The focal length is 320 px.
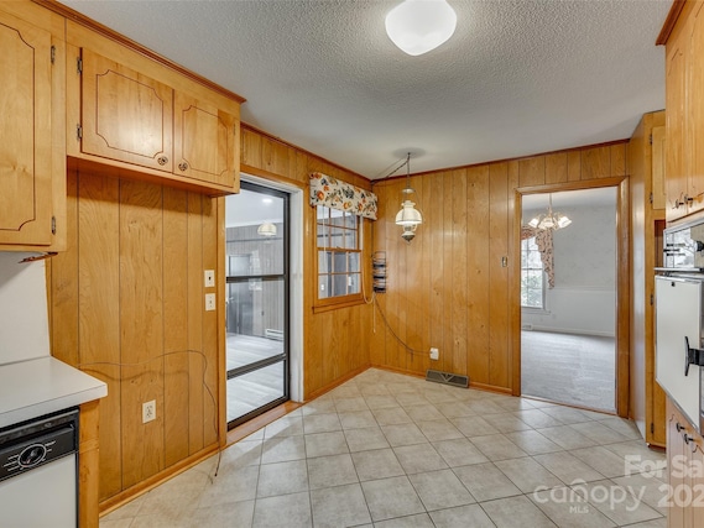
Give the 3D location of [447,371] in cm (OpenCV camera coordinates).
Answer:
(110, 124, 367)

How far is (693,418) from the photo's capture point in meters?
1.12

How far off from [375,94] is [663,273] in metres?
1.84

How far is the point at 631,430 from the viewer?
2559 mm

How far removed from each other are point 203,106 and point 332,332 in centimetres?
243

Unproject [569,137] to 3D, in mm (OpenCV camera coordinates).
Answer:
(1901, -1102, 2760)

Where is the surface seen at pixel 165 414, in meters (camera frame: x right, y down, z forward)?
(-1.18, 0.95, 2.04)

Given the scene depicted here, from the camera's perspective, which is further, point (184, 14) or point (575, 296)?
point (575, 296)

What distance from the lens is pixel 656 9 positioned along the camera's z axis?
135 cm

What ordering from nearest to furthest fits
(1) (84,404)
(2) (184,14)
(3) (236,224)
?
(1) (84,404)
(2) (184,14)
(3) (236,224)

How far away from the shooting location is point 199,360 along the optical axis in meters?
2.23

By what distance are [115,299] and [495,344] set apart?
333 centimetres

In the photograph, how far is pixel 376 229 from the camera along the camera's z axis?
4.18 meters

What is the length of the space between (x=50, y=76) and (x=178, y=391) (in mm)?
1790

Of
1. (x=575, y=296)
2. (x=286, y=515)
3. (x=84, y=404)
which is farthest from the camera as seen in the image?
(x=575, y=296)

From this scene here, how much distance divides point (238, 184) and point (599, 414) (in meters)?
3.60

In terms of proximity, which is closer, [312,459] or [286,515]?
[286,515]

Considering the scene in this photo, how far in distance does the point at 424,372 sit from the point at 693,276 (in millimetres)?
2963

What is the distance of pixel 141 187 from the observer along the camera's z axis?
192 centimetres

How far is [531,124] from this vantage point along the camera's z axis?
2.50 meters

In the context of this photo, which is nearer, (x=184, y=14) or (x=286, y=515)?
(x=184, y=14)

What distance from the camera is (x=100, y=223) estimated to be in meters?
1.76

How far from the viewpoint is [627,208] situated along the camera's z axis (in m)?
2.78
